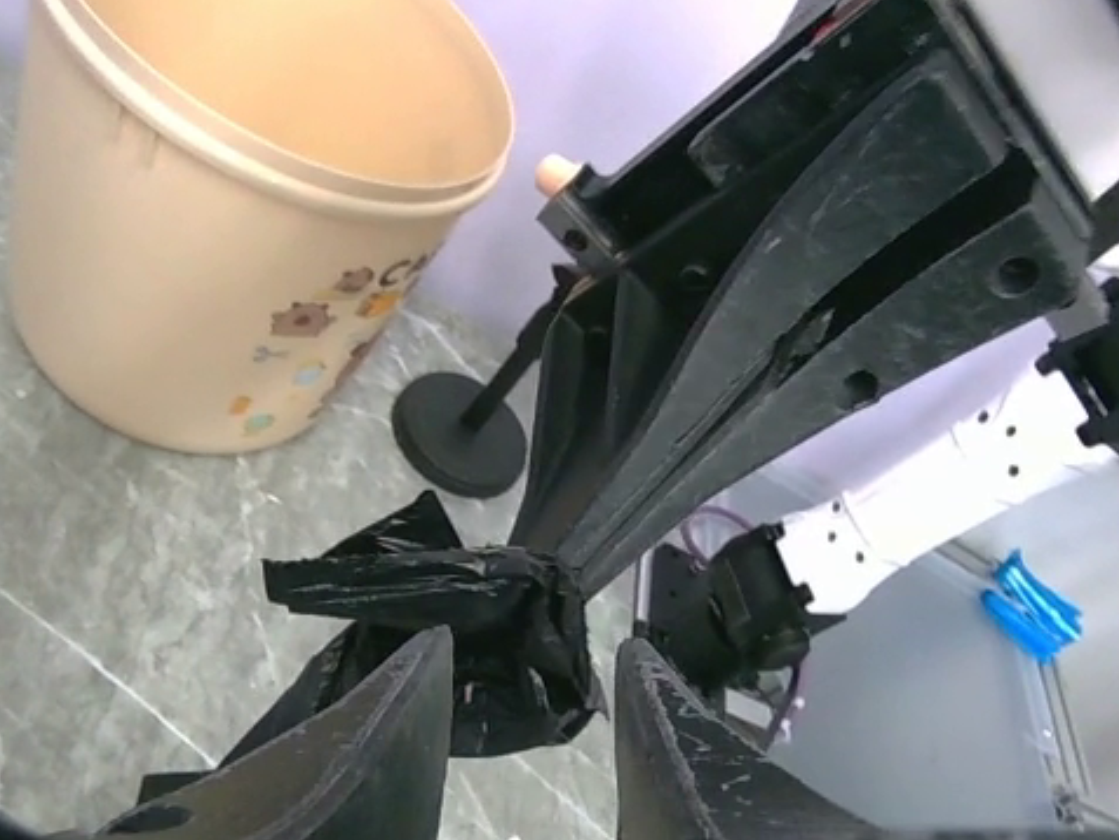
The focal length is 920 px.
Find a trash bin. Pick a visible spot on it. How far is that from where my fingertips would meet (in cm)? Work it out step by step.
Where the fingertips would meet: pixel (532, 655), depth ≈ 14.9 cm
Trash bin: pixel (252, 153), depth ≈ 38.0 cm
Ahead = object depth - fingertip depth = 38.0 - 14.9 = 23.1 cm
Right of the fingertips ≈ -12.6 cm
Down from the fingertips ≈ -18.1 cm
Total distance = √(ahead² + right² + down²) = √(23.1² + (-12.6)² + (-18.1)²) = 31.9 cm
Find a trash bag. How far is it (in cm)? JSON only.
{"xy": [402, 576], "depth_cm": 15.2}
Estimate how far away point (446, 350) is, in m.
0.751
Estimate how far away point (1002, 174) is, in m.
0.156
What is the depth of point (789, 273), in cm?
16.3
